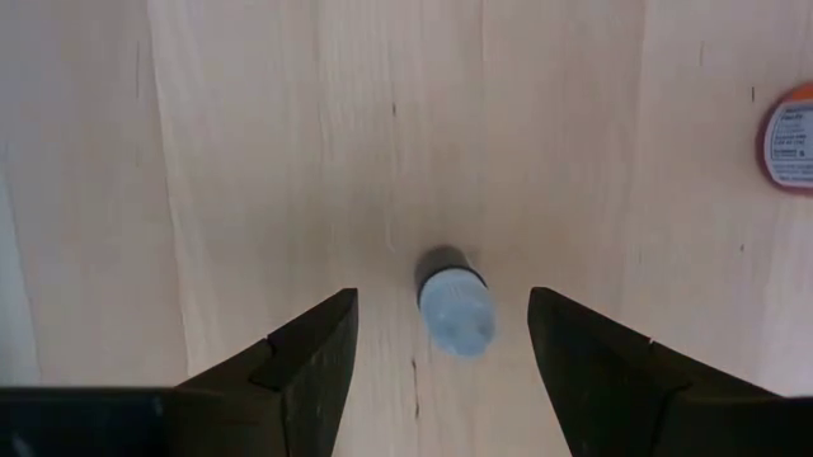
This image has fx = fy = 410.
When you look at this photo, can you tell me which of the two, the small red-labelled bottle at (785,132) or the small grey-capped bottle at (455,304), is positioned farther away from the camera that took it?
The small red-labelled bottle

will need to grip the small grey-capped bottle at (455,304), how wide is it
About 0.017 meters

